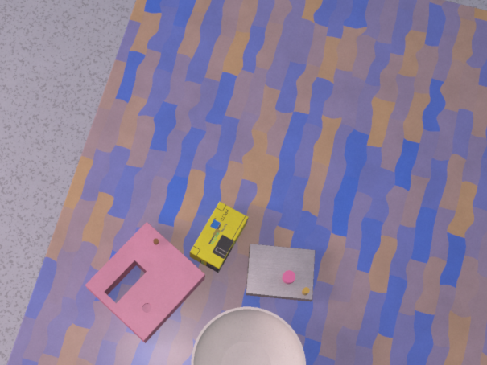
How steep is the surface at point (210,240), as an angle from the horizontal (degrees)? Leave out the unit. 0
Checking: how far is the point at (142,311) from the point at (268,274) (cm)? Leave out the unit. 18
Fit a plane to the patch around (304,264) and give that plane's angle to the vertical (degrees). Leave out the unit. 90
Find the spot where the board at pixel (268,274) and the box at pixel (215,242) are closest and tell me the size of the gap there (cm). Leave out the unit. 2
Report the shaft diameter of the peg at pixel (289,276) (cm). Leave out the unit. 2
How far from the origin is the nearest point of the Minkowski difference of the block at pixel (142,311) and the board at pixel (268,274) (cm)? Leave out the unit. 6
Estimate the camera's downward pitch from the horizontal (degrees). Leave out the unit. 71
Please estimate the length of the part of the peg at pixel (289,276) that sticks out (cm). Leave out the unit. 1
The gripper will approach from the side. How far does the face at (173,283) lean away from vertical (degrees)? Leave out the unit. 90
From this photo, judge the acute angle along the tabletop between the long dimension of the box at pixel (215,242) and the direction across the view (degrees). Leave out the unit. 61
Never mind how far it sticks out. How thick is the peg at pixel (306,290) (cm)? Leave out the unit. 1
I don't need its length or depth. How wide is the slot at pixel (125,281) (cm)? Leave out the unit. 2
